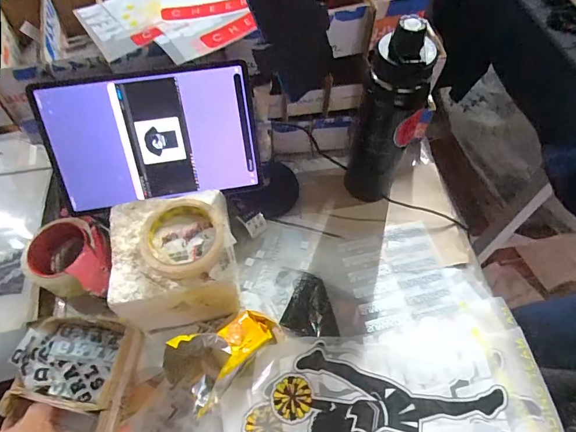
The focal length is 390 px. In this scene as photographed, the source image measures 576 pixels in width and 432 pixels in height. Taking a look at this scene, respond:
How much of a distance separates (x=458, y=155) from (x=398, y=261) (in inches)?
32.91

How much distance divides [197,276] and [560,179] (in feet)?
1.796

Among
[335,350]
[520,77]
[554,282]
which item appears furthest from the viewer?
[554,282]

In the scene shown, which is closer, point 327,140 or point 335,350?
point 335,350

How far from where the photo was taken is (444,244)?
57.4cm

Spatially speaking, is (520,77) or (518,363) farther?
(520,77)

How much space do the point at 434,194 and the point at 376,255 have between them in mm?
151

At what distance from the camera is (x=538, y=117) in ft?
1.971

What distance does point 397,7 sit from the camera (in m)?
0.511

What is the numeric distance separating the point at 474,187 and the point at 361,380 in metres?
0.935

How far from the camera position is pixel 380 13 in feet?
1.677

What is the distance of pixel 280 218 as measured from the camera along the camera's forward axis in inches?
23.92

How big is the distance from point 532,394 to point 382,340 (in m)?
0.177

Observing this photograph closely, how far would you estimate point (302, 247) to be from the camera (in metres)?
0.577

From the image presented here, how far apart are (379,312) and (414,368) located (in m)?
0.080

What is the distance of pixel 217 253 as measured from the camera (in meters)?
0.435

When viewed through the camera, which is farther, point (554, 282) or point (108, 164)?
point (554, 282)

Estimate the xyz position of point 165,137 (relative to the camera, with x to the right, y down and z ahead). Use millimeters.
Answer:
(-151, -97, 476)

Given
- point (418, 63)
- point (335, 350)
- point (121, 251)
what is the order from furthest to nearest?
point (335, 350)
point (121, 251)
point (418, 63)

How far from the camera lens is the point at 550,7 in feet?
2.203

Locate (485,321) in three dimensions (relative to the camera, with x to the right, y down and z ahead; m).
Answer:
(0.262, 0.140, 0.511)

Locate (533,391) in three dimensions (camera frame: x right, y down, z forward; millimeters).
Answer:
(288, 206, 452)

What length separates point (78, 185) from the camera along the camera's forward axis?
0.481 metres
